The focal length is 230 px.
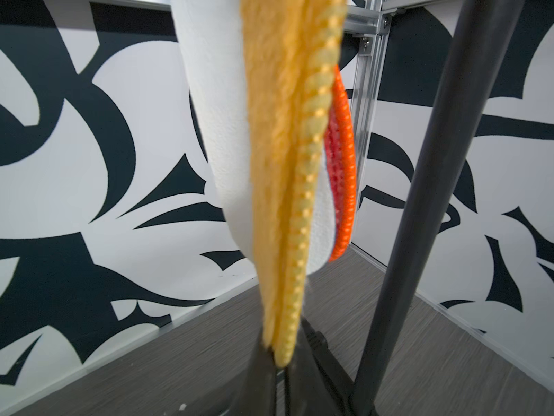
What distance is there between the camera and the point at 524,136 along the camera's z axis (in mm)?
306

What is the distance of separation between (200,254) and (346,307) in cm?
26.1

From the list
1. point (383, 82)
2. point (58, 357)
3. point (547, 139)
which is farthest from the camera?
point (383, 82)

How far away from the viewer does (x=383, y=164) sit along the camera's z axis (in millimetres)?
477

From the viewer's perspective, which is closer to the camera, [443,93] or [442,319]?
[443,93]

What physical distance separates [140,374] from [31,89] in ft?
1.074

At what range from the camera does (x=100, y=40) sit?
0.226m

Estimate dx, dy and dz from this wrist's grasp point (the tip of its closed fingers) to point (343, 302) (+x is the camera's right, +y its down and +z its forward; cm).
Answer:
(11.6, 10.7, 31.5)

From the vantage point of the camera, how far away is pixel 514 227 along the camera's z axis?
33.9 centimetres

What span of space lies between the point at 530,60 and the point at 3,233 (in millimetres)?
632

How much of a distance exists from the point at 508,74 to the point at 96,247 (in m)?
0.576

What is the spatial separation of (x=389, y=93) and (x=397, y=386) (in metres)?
0.439

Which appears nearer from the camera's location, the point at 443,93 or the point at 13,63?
the point at 443,93

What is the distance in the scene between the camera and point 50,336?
29.8 cm

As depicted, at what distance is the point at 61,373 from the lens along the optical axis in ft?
1.050

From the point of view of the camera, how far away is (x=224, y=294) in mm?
444

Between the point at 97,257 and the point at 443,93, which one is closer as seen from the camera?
the point at 443,93

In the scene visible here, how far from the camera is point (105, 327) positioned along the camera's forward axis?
0.336 metres

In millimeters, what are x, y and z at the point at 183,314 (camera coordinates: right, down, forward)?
(-162, 172, 407)

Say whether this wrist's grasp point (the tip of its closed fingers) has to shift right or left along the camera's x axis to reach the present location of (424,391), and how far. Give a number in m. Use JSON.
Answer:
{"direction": "right", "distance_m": 0.186}

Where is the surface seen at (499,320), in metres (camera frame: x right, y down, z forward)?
(0.365, 0.173, 0.386)

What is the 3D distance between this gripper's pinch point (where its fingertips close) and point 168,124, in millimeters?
280

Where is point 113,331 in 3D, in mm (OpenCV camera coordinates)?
(-238, 169, 344)

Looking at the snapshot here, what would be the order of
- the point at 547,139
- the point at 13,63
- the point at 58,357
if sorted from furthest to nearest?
the point at 58,357
the point at 547,139
the point at 13,63

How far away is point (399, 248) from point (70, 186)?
33.2cm

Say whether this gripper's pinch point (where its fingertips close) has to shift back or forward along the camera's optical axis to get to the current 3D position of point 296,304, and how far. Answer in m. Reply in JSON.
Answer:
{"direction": "back", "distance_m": 0.032}

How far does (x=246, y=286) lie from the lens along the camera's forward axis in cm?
45.7
